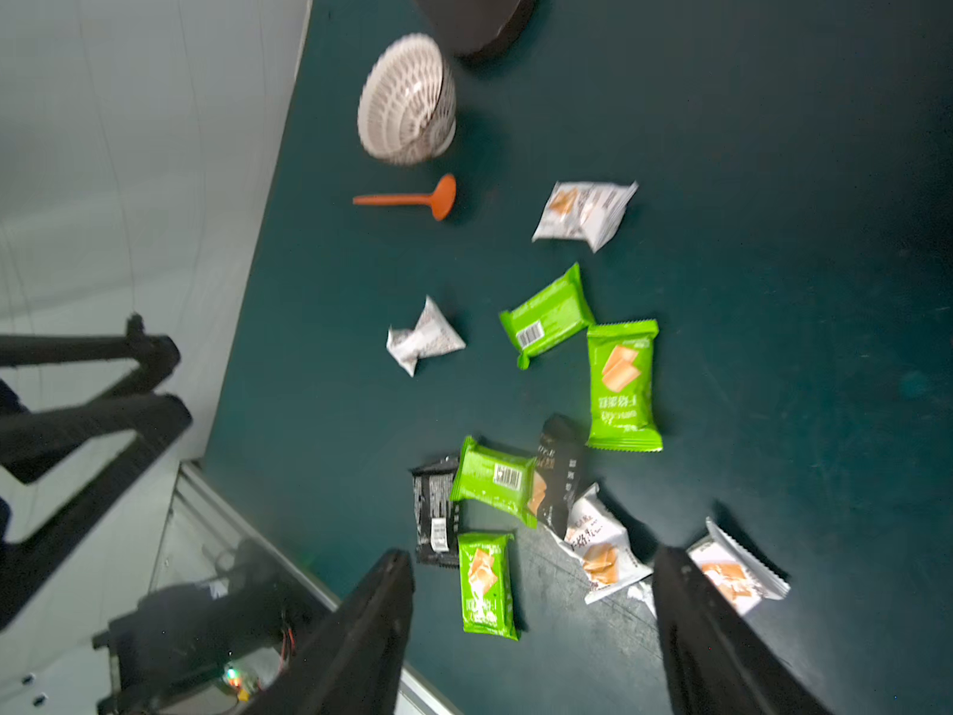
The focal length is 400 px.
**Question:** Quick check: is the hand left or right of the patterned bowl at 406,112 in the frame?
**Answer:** right

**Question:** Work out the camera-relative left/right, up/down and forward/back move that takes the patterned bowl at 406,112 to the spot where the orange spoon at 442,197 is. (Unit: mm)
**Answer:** 35 to the right, 77 down and 9 forward

